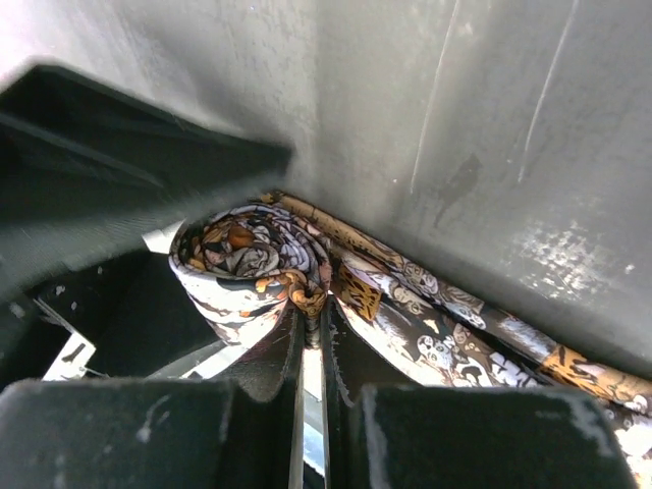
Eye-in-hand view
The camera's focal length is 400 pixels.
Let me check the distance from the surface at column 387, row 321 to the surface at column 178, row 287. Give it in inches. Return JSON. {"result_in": 3.8}
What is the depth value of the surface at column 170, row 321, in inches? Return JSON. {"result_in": 6.6}
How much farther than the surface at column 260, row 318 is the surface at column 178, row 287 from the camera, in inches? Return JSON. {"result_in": 1.7}
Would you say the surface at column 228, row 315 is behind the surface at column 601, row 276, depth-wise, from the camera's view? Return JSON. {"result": true}
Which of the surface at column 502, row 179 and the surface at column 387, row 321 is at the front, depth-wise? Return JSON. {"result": "surface at column 502, row 179"}
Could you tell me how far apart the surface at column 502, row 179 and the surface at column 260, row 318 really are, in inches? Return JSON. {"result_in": 3.4}
